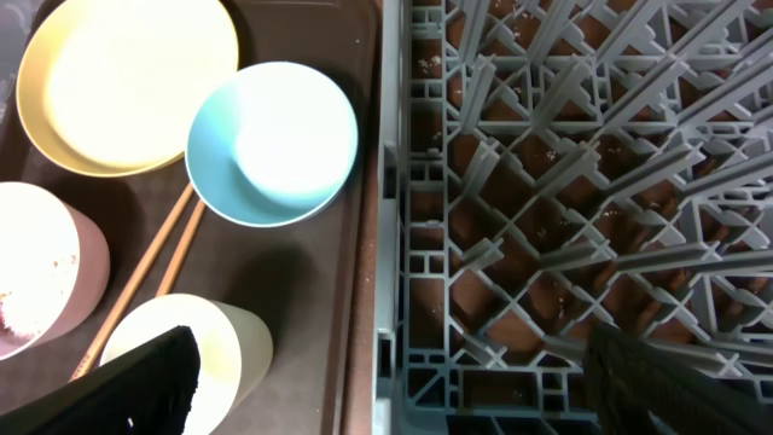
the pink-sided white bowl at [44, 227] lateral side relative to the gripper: left
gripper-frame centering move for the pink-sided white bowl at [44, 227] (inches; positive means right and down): [-9.5, 2.0]
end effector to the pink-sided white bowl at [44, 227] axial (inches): 6.8
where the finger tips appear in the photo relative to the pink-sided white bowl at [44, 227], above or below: below
